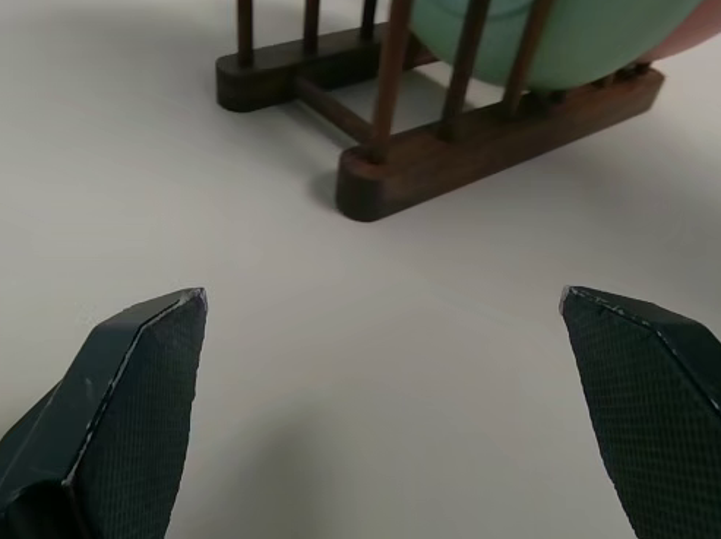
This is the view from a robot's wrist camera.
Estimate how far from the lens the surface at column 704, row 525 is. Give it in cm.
Approximately 6.7 cm

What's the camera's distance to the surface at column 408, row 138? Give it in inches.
Approximately 8.8 in

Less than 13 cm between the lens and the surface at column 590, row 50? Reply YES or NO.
NO

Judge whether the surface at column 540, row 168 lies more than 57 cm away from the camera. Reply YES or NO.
NO

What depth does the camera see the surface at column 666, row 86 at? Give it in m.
Approximately 0.334 m

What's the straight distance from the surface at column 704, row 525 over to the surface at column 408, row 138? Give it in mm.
Approximately 178 mm

